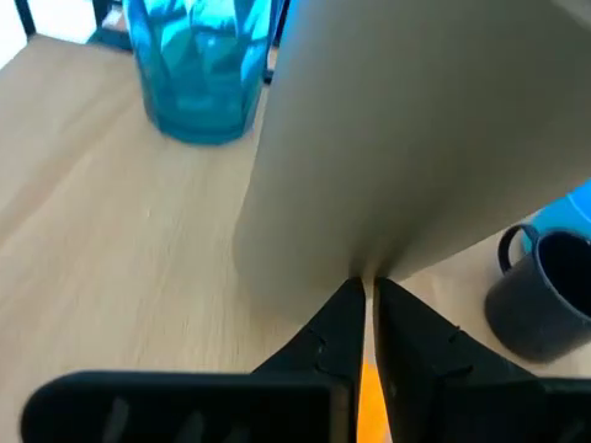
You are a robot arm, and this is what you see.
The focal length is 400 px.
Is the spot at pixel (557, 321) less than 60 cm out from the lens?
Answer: Yes.
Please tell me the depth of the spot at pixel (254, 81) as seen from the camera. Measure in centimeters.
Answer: 22.3 cm.
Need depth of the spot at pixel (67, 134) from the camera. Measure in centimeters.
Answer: 21.9 cm.
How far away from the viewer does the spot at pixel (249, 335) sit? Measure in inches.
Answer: 6.5 in.
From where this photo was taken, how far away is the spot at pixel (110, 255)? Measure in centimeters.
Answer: 17.7 cm.
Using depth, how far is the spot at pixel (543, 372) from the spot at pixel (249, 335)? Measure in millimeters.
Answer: 319 mm.
